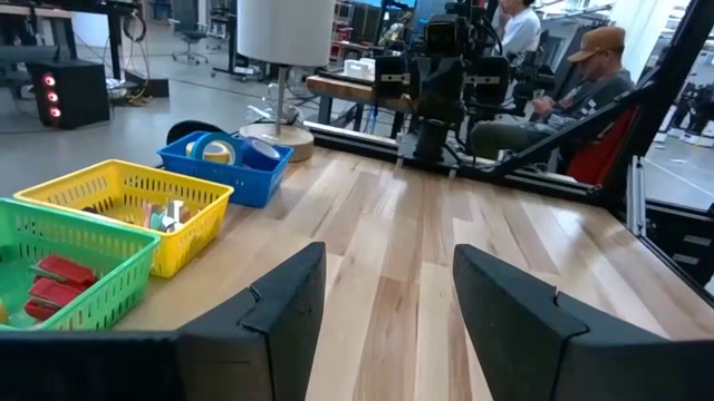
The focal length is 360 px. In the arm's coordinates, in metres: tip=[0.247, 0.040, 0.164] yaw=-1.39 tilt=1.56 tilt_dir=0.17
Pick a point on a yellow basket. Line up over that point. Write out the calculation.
Yellow basket: at (115, 185)
Going straight down, the gripper lands: below the image
Gap right in the image ≈ -0.274 m
Gap up in the image ≈ 0.294 m
Image right, in the arm's axes = (cos(yaw), sin(yaw)) = (cos(-1.39), sin(-1.39)) = (0.180, -0.984)
Image up, in the arm's axes = (-sin(yaw), cos(yaw)) = (0.984, 0.180)
Move = gap right × image right + gap up × image up = -0.274 × (0.180, -0.984) + 0.294 × (0.984, 0.180) = (0.240, 0.323) m
New position = tip + move = (0.247, 0.040) + (0.240, 0.323) = (0.487, 0.363) m
Length of the move = √(0.240² + 0.323²) = 0.402 m
Lined up already (within 0.02 m)? 0.402 ≥ 0.02, so no
